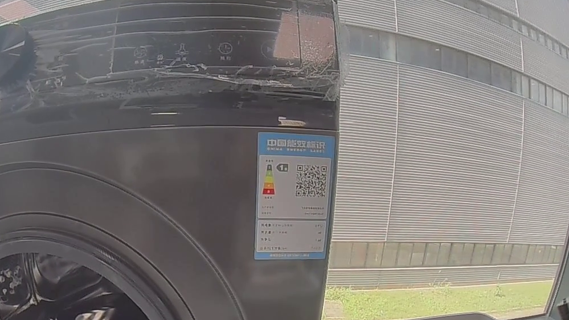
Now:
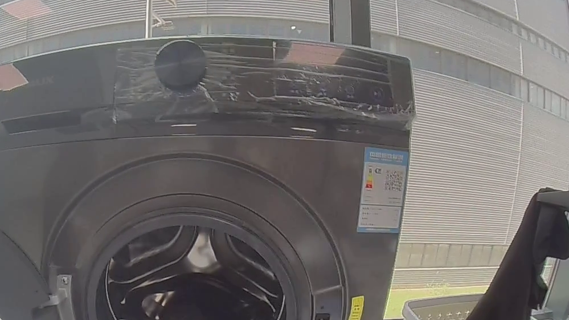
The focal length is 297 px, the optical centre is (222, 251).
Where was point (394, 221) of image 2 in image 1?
[317, 241]
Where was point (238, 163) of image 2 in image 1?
[78, 170]
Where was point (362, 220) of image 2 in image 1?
[262, 242]
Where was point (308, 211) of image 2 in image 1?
[179, 231]
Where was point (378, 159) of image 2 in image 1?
[282, 149]
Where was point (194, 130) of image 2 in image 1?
[24, 134]
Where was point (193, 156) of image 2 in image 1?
[27, 165]
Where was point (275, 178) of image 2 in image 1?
[127, 187]
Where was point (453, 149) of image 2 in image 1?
[442, 142]
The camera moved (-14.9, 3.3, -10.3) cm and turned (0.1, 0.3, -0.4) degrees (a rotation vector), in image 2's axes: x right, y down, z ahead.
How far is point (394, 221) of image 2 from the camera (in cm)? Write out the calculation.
Same point in image 1: (317, 241)
Lens distortion: too large to triangulate
Depth by eye ≈ 36.9 cm
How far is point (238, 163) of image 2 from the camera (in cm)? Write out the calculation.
Same point in image 1: (78, 170)
Lens distortion: too large to triangulate
Depth by eye ≈ 34.8 cm
